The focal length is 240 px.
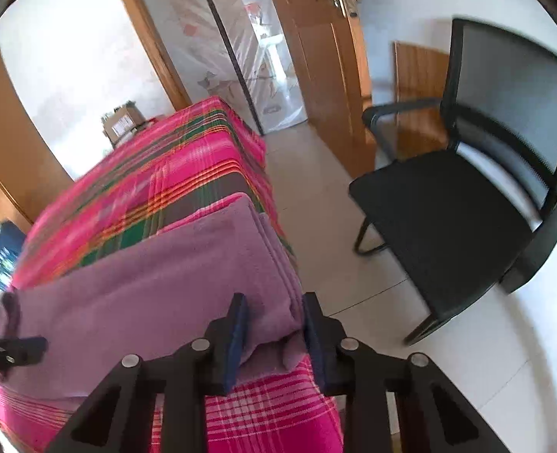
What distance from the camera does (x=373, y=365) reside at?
56mm

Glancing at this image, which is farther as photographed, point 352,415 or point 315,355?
point 315,355

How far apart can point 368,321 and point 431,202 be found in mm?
443

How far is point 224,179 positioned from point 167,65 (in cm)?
134.3

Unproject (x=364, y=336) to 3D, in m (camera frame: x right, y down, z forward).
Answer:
(0.283, 0.358, 0.678)

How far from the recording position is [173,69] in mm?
1102

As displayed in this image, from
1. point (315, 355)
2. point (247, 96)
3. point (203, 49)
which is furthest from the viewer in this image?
point (247, 96)

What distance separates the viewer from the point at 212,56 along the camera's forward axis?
1248 mm

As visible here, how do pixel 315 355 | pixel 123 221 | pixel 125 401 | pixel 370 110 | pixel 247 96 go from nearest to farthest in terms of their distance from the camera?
pixel 125 401, pixel 315 355, pixel 123 221, pixel 370 110, pixel 247 96

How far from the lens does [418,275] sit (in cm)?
39.6

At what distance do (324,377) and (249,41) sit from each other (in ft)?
5.864

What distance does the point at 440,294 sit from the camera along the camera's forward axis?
14.01 inches

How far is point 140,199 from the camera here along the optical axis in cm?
24.3

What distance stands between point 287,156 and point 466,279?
131.5 cm

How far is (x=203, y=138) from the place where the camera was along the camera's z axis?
0.302 metres

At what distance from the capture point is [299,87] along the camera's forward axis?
1.560 meters

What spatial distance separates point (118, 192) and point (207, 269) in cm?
26.0

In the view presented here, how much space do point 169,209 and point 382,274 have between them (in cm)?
79.5

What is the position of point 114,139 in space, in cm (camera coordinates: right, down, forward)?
(-93.4, -51.2, 104.5)

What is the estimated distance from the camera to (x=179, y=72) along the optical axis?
48.91 inches

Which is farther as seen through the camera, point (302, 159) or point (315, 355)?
point (302, 159)

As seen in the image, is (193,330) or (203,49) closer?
(193,330)

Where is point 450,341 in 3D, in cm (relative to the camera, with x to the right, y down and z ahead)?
(57.4, 37.3, 55.7)
